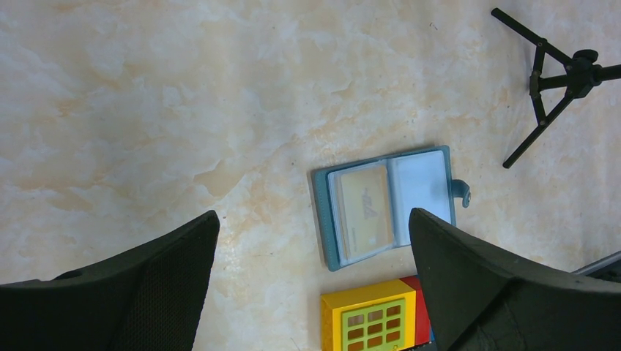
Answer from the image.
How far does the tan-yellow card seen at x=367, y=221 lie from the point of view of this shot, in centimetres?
~32.4 centimeters

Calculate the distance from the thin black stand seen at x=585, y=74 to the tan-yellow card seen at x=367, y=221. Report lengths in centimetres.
~28.0 centimeters

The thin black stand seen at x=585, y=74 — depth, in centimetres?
~33.3 centimeters

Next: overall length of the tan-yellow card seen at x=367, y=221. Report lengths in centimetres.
~8.6 centimeters

